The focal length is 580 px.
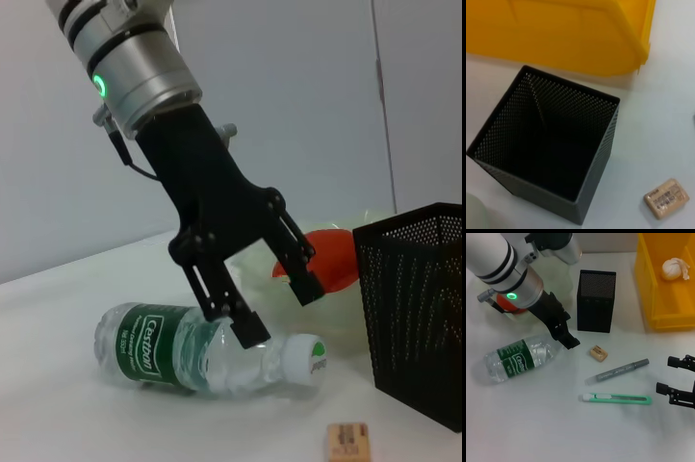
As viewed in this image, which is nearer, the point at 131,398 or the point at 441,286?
the point at 441,286

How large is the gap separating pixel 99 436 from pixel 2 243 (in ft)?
1.792

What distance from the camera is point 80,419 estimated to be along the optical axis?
418 millimetres

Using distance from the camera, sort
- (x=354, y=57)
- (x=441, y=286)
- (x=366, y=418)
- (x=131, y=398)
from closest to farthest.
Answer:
(x=441, y=286), (x=366, y=418), (x=131, y=398), (x=354, y=57)

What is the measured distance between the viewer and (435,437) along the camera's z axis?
0.331m

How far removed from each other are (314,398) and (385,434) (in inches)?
2.42

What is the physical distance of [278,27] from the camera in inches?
29.73

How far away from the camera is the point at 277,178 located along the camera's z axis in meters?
0.849

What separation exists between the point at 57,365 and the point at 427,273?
34.7 centimetres

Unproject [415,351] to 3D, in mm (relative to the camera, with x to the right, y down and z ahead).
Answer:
(106, 70, 342)

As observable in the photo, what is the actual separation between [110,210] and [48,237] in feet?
0.347

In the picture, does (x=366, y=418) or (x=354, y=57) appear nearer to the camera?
(x=366, y=418)

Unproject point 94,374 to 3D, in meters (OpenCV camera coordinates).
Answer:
(-0.116, 0.121, 0.489)

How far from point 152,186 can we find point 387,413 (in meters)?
0.674

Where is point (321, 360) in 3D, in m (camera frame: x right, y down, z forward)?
(0.051, 0.074, 0.335)

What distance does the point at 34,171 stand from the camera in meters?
0.871

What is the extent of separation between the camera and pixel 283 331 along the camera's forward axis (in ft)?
1.654

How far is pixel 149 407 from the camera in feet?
1.377

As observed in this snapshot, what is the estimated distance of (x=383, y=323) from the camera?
36.3cm

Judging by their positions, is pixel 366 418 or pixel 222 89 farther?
pixel 222 89

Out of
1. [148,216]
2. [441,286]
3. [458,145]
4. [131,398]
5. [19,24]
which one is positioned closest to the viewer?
[441,286]

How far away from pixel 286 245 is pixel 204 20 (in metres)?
0.622

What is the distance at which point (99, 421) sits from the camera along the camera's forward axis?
41.3cm
